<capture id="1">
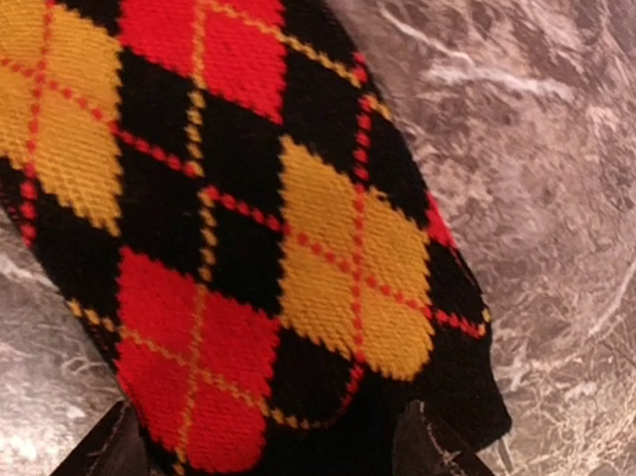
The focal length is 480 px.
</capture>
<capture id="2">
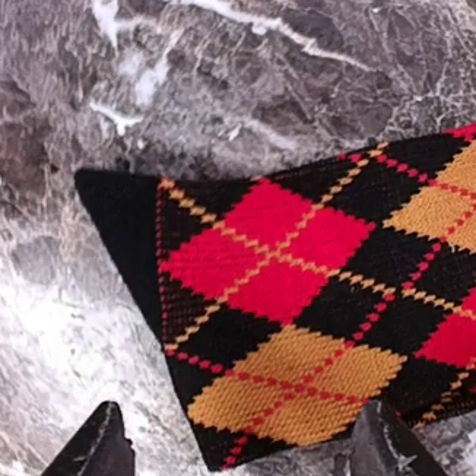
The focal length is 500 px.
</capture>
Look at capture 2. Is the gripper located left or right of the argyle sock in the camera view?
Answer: left
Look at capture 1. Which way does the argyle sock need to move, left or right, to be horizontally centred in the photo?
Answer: right
